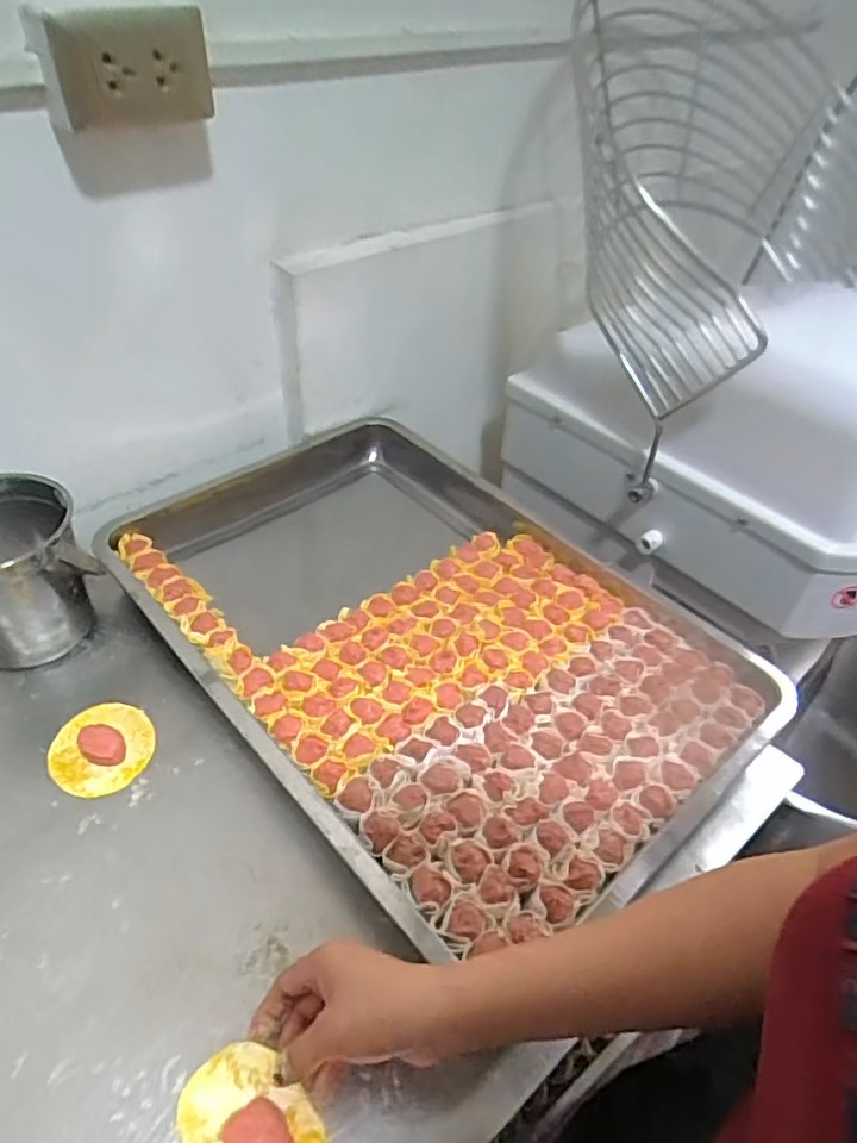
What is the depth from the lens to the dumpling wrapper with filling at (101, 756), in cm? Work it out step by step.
Opposite edges: (46, 752), (155, 752)
Physical size across the line of sight ≈ 9.1 cm
Size in pixels = 155 - 46 = 109 px
Focal length ≈ 700 px
Distance = focal length × physical size / size in pixels = 700 × 9.1 / 109 = 58.4 cm
